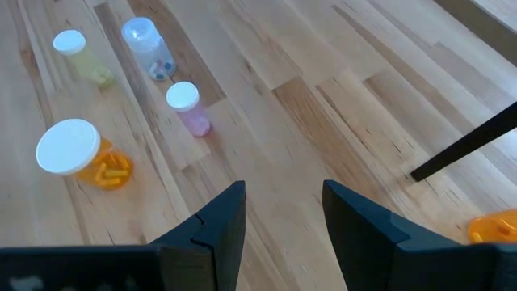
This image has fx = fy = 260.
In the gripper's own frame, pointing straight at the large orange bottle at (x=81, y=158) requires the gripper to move down.
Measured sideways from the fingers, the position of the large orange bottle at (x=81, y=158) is 14.7 centimeters to the left.
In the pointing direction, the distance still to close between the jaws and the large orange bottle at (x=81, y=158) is 8.3 centimeters.
